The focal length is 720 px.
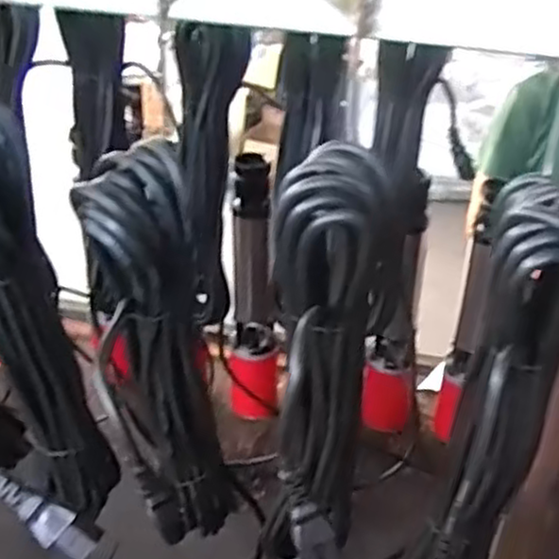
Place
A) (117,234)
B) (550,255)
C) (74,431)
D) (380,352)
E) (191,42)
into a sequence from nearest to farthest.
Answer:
1. (550,255)
2. (117,234)
3. (74,431)
4. (191,42)
5. (380,352)

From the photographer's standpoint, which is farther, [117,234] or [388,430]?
[388,430]

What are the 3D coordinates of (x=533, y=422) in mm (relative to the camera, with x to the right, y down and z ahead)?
(155, 87, 426)

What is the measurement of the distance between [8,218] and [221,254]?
40.9 cm

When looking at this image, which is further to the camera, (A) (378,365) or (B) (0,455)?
(A) (378,365)

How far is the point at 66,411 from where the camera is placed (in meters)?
0.541

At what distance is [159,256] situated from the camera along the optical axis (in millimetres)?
425

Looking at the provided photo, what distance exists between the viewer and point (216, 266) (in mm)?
843

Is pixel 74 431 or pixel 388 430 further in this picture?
pixel 388 430

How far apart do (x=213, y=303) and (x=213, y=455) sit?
30.4 cm

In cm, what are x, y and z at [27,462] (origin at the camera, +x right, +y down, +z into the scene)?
(-23.3, 17.0, 67.3)

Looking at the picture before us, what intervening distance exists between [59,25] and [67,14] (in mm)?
40

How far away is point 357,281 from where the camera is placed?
0.403m

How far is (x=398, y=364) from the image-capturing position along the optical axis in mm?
1060

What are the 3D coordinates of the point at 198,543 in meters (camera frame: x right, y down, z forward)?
(-0.116, 0.379, 1.014)

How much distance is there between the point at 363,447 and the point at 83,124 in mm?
637

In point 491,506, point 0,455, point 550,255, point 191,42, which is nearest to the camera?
point 550,255

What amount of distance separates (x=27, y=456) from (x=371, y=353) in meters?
0.557

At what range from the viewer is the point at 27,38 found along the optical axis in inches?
30.86

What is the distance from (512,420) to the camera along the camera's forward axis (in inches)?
16.96

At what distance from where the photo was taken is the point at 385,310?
820 mm

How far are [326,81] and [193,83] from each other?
0.136 metres

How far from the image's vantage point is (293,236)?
39.0 cm
